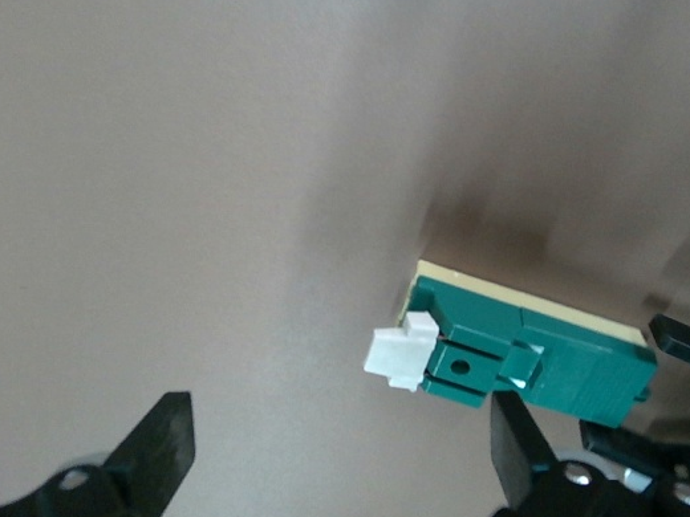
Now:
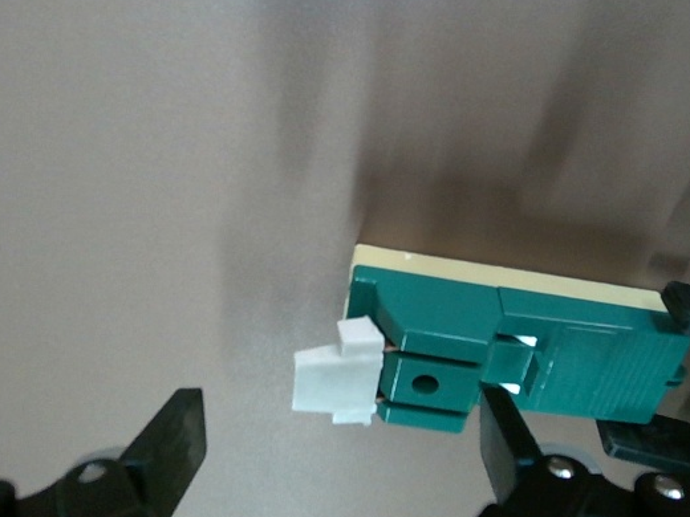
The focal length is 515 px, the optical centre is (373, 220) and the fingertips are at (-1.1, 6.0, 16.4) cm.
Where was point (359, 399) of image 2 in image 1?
[412, 371]
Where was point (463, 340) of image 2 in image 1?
[494, 339]
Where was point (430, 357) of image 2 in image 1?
[468, 348]
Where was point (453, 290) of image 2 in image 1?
[488, 304]
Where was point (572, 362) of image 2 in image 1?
[567, 370]
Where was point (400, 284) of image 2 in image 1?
[451, 293]
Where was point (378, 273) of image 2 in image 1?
[435, 283]
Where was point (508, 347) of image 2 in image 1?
[522, 352]
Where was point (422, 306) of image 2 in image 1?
[466, 311]
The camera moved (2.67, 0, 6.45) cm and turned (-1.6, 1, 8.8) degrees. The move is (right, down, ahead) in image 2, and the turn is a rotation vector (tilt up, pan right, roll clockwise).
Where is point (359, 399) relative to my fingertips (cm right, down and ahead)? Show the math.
Match in image 1: (412, 371)
Lens distortion: small
Without the rotation = (412, 371) rotated by (1.6, -1, -8.8) degrees = (424, 348)
Parallax in x = 424 - 359 = 65 px
Pixels from centre = 424 - 373 = 51 px
Depth = (focal length * move right - pixels from centre * move ahead) / parallax = (515 * 2.67 - 51 * 6.45) / 65 = (1375.05 - 328.95) / 65 = 1046.1 / 65 = 16.1 cm
Right of the camera = (x - centre x) * depth / focal length = (359 - 373) * 16.1 / 515 = -0.4 cm
Down from the camera = (y - centre y) * depth / focal length = (399 - 220) * 16.1 / 515 = 5.6 cm
From the fingertips = (right, down, depth) - fingertips = (-0.4, 5.6, 16.1) - (-1.1, 6.0, 16.4) = (0.7, -0.4, -0.3) cm
Is that point where the fingertips would close? yes
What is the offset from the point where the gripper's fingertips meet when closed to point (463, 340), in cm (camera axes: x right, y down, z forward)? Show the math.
Match in image 1: (494, 339)
Lens distortion: small
Without the rotation = (494, 339) rotated by (1.6, -1, -8.8) degrees = (499, 305)
Parallax in x = 499 - 463 = 36 px
Pixels from centre = 499 - 373 = 126 px
Depth = (focal length * move right - pixels from centre * move ahead) / parallax = (515 * 2.67 - 126 * 6.45) / 36 = (1375.05 - 812.7) / 36 = 562.35 / 36 = 15.6 cm
Right of the camera = (x - centre x) * depth / focal length = (463 - 373) * 15.6 / 515 = 2.7 cm
Down from the camera = (y - centre y) * depth / focal length = (340 - 220) * 15.6 / 515 = 3.6 cm
From the fingertips = (right, down, depth) - fingertips = (2.7, 3.6, 15.6) - (-1.1, 6.0, 16.4) = (3.8, -2.4, -0.8) cm
Is that point where the fingertips would close? no
